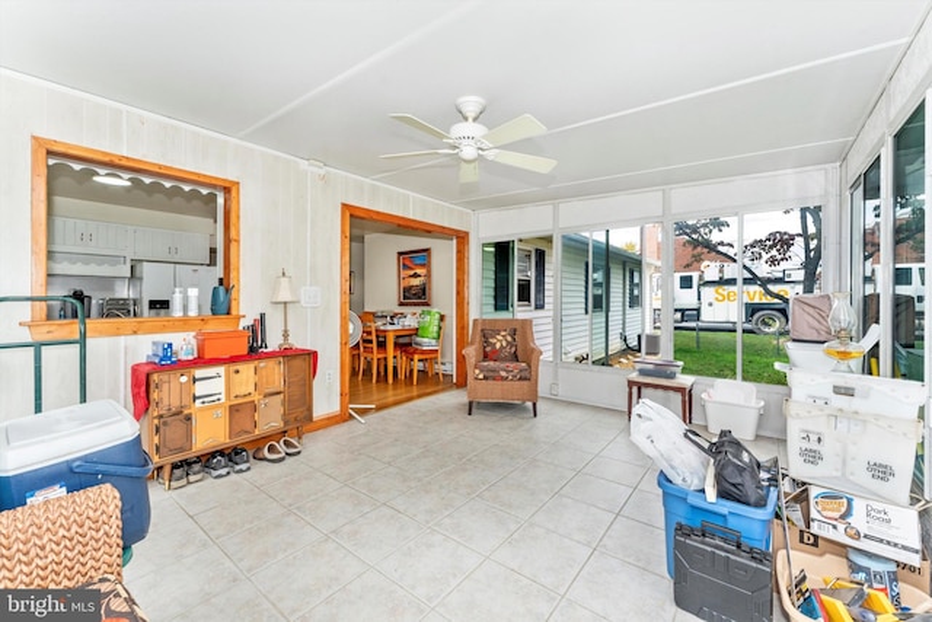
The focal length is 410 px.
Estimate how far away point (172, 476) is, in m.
2.765
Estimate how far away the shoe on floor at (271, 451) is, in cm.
320.5
